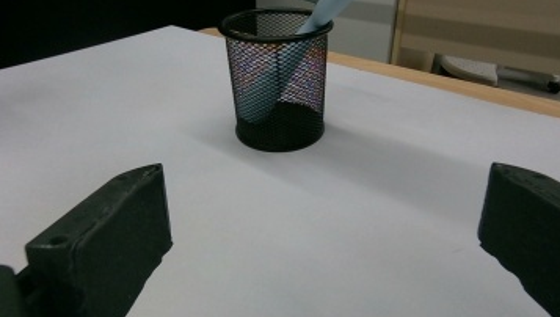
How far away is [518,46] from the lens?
115.6 cm

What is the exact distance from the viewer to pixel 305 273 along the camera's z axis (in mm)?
191

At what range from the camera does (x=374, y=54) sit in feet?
4.825

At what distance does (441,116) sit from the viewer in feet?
1.073

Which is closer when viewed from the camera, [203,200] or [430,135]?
[203,200]

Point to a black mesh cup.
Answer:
(278, 79)

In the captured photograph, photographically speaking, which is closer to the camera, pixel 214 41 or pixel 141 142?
pixel 141 142

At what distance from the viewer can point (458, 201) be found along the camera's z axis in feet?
0.756

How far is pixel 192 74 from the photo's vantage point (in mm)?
447

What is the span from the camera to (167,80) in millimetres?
433

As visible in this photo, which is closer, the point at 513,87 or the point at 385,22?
the point at 385,22

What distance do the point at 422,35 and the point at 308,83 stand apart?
129.3 centimetres

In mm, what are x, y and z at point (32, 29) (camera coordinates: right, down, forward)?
(-842, -441, 1184)

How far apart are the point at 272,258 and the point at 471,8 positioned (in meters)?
1.346

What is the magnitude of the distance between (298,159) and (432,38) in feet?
4.256

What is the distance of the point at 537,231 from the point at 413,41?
1488mm

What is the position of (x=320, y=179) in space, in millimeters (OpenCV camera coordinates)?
(31, 16, 258)

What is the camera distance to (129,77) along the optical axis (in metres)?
0.444
